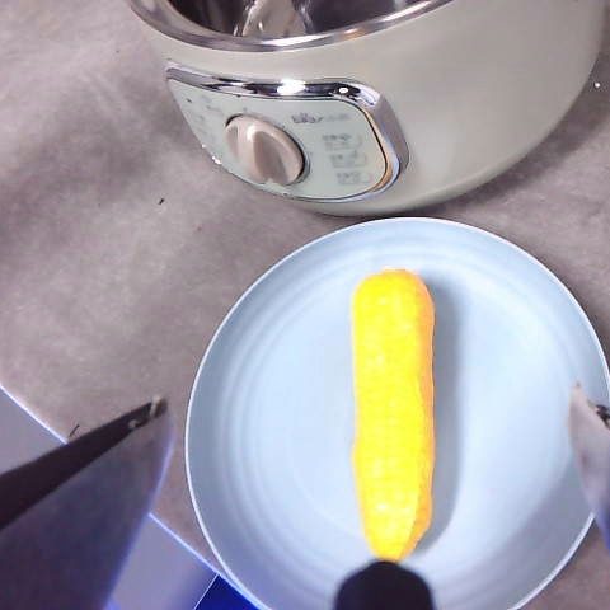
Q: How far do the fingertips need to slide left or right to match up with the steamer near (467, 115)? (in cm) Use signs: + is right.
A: +4.2
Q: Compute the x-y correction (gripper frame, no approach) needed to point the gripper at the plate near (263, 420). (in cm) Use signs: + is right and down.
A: (-5.7, +9.2)
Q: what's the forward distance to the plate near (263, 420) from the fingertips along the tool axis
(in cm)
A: 14.0
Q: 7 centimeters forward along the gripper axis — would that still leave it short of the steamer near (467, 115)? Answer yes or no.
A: Yes
